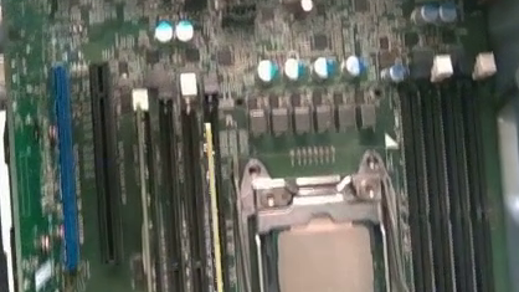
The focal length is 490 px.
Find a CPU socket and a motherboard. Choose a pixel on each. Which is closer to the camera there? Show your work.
CPU socket: pixel (324, 267), depth: about 22.3 cm
Motherboard: pixel (51, 165), depth: about 19.8 cm
Compare the depths: 19.8 < 22.3
Closer: motherboard
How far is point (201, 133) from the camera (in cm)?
22.3
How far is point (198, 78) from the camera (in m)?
0.221
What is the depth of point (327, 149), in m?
0.231
